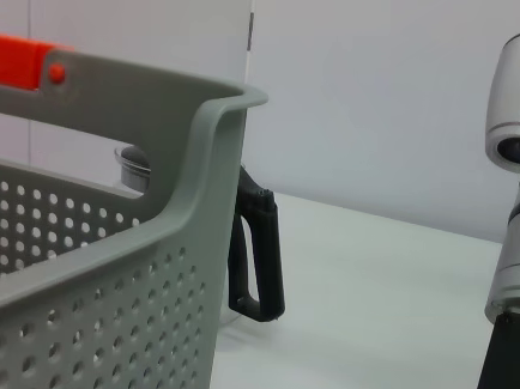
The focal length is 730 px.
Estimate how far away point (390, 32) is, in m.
0.819
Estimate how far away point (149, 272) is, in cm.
25.0
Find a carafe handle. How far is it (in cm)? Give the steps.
Location: (260, 262)
Opposite edges: (253, 180), (257, 320)
Size in pixels = √((257 - 253)² + (320 - 180)²) = 140 px
Actual size ≈ 9.8 cm
Distance = focal length × actual size / size in pixels = 730 × 9.8 / 140 = 51.1 cm
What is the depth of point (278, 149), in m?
0.904
